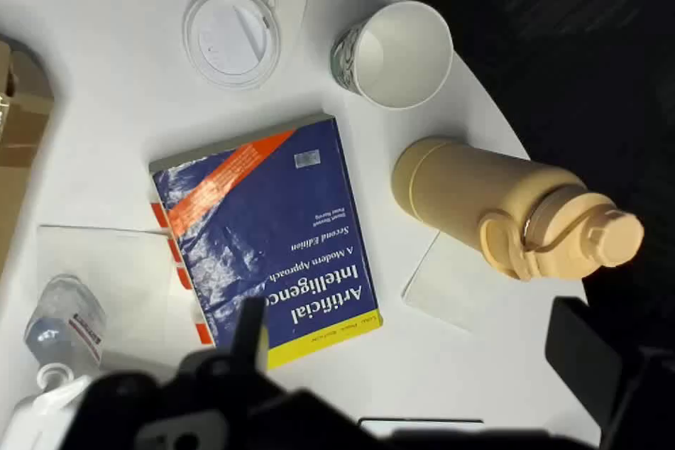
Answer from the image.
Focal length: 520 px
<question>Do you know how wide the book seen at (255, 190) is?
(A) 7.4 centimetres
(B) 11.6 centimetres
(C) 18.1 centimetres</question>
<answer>C</answer>
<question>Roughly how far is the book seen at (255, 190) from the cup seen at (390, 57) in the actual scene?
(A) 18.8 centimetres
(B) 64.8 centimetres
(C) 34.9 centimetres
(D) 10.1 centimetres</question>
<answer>A</answer>
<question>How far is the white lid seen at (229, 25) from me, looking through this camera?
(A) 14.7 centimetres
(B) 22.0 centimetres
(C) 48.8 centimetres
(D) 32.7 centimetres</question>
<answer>C</answer>
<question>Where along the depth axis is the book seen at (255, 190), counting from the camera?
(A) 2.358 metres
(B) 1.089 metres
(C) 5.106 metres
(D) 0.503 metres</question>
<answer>D</answer>
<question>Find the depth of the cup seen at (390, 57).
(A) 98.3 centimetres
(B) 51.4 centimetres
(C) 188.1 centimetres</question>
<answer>B</answer>
